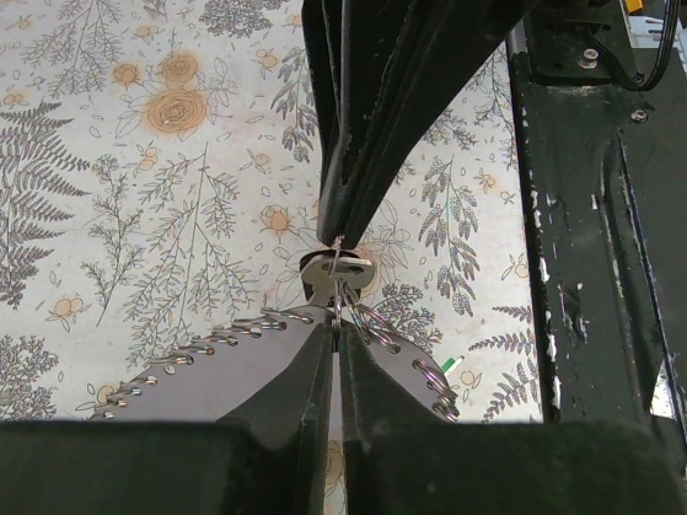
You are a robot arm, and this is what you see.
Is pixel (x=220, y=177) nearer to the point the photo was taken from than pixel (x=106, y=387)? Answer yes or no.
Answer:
no
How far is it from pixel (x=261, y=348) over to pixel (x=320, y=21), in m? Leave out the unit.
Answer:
0.106
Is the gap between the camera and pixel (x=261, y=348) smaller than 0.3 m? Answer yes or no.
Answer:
yes
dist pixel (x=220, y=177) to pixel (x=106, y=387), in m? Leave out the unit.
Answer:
0.142
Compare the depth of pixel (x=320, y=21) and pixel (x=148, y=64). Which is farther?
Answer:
pixel (x=148, y=64)
